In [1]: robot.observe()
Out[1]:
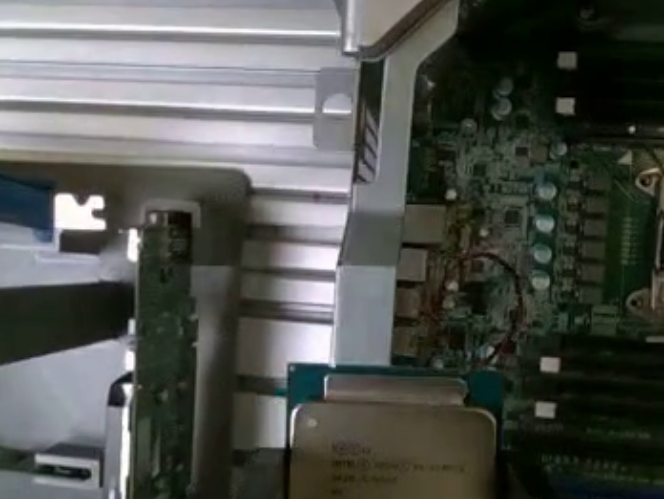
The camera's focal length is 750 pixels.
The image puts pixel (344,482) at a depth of 14.0 cm.
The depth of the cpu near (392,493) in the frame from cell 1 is 13.9 cm.
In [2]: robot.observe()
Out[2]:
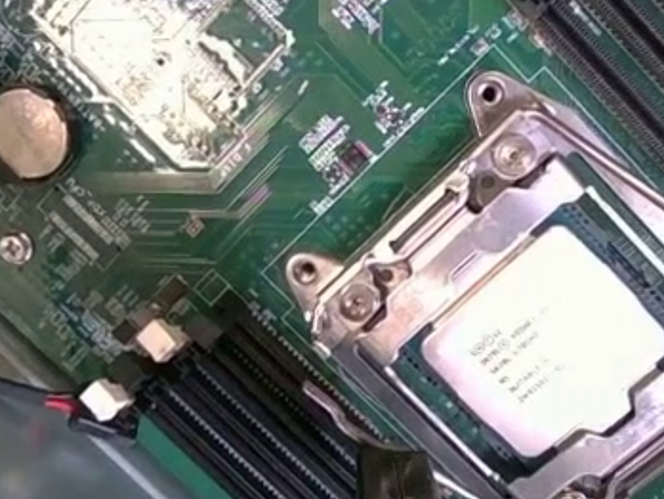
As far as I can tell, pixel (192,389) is 17.8 cm from the camera.
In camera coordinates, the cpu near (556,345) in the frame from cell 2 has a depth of 16.2 cm.
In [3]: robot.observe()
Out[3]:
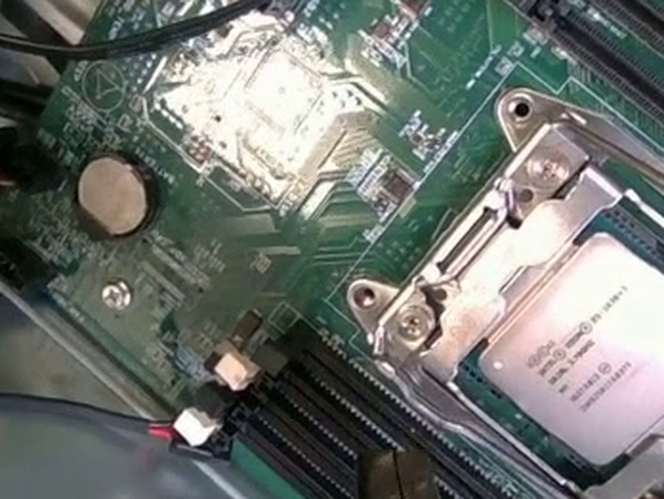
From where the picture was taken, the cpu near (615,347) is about 16.0 cm away.
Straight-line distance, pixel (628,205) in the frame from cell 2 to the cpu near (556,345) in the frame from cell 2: 3.3 cm.
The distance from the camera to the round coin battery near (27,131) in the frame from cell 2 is 16.9 cm.
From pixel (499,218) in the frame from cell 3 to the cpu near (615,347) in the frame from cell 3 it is 3.7 cm.
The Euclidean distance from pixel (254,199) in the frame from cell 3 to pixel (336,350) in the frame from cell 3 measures 4.3 cm.
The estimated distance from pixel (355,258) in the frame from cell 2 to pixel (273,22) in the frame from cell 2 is 5.4 cm.
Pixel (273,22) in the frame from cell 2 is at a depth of 16.2 cm.
